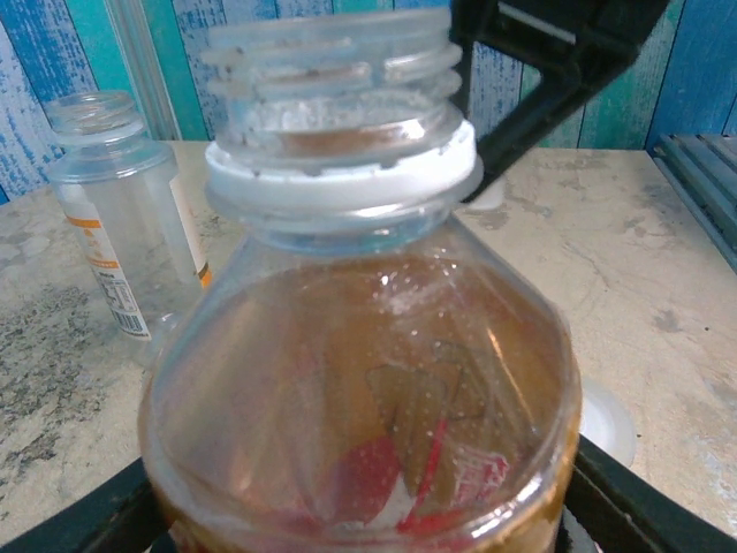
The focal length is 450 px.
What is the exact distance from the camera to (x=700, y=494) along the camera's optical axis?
18.4cm

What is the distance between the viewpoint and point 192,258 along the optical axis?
247 mm

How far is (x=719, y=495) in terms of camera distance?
183 millimetres

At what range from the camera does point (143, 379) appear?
10.20 inches

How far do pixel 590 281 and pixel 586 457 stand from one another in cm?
27.3

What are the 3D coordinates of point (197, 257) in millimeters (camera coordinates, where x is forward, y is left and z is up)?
(251, 97, 11)

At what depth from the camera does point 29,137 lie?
543 millimetres

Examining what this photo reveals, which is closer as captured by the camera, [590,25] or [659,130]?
[590,25]

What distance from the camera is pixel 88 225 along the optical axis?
0.21 metres

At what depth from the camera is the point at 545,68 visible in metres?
0.16

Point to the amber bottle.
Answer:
(357, 380)

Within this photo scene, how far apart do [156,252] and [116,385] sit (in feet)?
0.29

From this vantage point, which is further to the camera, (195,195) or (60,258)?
(195,195)

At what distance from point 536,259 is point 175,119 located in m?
0.64

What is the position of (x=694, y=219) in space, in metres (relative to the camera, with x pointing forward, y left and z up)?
(0.381, -0.278, 0.049)

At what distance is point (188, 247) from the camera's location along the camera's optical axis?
0.24 meters

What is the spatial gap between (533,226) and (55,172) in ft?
1.10

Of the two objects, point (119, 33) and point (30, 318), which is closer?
point (30, 318)
